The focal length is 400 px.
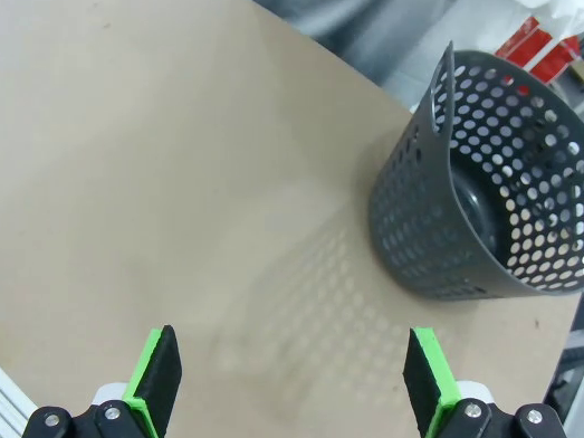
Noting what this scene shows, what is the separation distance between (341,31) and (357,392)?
0.492 m

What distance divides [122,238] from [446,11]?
1.615 ft

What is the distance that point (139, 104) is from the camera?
469 mm

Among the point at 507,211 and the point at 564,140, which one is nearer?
the point at 564,140

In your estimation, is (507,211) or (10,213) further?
(507,211)

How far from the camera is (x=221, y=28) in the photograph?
53.3 cm

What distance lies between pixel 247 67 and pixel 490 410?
510 mm

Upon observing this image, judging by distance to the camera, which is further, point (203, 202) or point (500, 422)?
point (203, 202)

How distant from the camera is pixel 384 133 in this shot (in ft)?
1.743

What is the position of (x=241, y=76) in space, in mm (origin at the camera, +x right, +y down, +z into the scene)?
(-67, -188, 512)

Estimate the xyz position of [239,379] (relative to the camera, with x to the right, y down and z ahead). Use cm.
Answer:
(-5.5, 16.5, 39.4)

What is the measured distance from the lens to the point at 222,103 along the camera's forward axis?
0.493m

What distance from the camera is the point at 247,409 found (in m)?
0.385

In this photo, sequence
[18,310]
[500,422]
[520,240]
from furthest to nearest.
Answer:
[520,240], [18,310], [500,422]

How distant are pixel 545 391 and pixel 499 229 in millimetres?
249

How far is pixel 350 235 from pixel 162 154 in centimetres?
24.0

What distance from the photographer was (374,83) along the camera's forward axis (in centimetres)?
60.5

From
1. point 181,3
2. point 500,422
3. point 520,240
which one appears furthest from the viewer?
point 181,3

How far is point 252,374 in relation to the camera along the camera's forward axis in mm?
398

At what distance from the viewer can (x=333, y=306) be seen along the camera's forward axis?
440 millimetres

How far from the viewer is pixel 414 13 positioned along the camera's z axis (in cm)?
48.0

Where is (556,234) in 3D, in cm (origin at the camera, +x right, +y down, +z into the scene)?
(30.8, 1.7, 40.2)

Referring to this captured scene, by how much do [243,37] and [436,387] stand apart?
539mm
